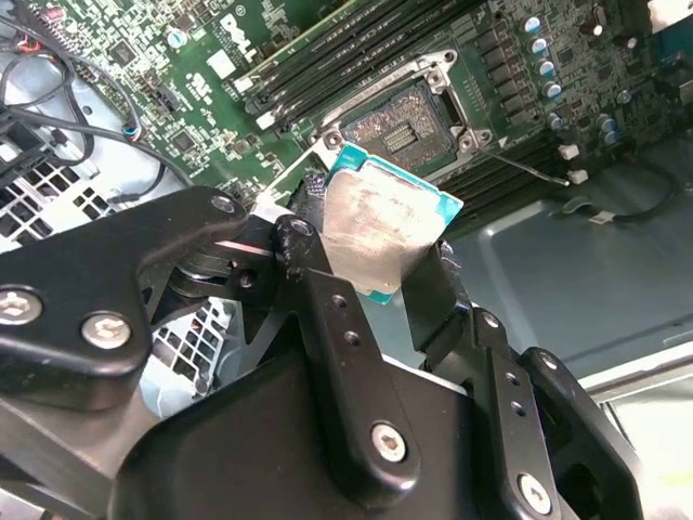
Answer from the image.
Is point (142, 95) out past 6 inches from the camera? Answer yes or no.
yes

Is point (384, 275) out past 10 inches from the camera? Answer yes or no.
no

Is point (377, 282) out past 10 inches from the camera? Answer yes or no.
no

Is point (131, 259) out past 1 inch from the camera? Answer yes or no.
yes

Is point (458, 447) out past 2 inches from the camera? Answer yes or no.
yes

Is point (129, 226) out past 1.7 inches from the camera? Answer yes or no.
yes

